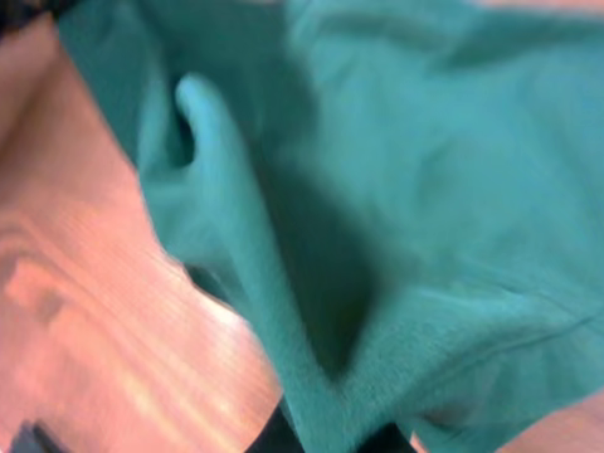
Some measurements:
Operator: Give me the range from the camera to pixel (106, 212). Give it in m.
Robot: 0.548
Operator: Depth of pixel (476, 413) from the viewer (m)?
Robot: 0.281
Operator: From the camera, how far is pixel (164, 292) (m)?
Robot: 0.462
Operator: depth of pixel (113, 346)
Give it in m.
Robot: 0.471
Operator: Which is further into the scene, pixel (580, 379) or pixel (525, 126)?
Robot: pixel (525, 126)
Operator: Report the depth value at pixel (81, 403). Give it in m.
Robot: 0.468
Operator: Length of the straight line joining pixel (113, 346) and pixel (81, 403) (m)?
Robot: 0.069
